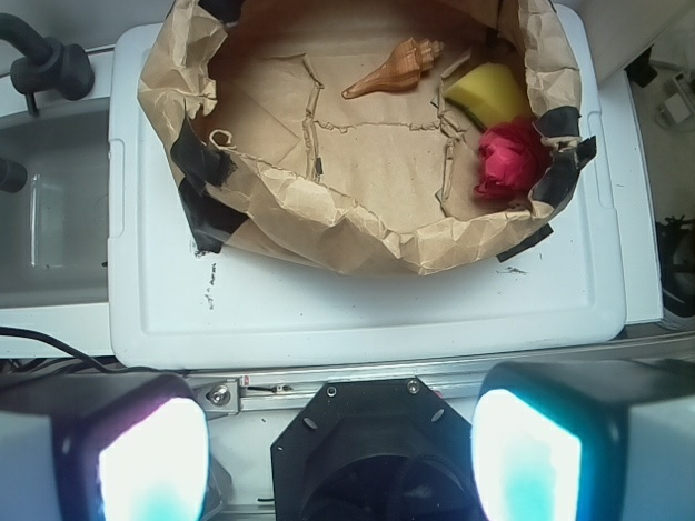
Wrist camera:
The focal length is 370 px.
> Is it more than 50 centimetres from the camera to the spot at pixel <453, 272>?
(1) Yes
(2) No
2
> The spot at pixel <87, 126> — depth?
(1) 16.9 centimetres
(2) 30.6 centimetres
2
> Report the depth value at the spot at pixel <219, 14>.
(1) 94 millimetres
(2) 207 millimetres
2
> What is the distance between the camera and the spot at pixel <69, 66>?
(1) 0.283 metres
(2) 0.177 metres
1
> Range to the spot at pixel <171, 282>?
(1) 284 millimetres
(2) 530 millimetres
1
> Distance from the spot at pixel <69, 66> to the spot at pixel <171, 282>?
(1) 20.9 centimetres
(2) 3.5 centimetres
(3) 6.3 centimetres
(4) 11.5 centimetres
1
